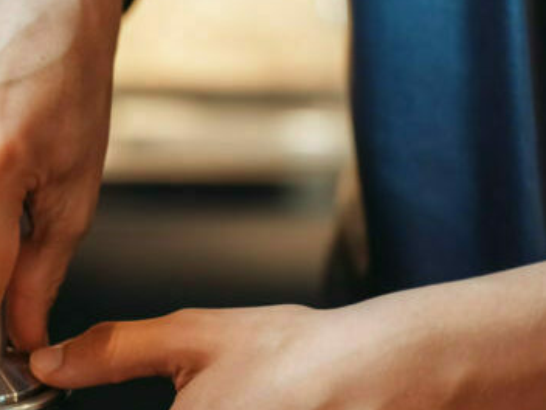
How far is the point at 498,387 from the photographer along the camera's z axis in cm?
47

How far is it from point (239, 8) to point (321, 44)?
0.38ft

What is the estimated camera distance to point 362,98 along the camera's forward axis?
2.37ft

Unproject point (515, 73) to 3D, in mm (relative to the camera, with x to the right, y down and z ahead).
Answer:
(125, -68, 623)

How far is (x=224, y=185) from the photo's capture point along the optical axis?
128cm

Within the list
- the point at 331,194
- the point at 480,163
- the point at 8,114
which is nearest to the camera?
the point at 8,114

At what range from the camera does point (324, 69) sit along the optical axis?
4.91ft

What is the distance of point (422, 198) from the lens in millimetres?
679

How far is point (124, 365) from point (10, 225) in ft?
0.27

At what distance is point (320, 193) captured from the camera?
1333 millimetres

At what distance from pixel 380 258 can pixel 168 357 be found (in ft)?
0.85

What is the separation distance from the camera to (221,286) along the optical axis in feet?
4.18

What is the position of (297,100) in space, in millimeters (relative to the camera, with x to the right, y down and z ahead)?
(29, -134, 1477)

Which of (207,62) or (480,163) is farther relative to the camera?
(207,62)

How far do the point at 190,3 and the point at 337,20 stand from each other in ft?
0.63

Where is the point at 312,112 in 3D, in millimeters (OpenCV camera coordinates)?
(47, -116, 1450)

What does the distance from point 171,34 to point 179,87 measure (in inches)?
2.7

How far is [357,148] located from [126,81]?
0.78 meters

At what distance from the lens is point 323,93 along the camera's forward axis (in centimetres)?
149

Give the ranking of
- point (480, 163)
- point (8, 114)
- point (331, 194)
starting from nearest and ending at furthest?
point (8, 114) < point (480, 163) < point (331, 194)

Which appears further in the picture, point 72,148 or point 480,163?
point 480,163

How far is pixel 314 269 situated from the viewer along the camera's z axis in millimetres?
1346
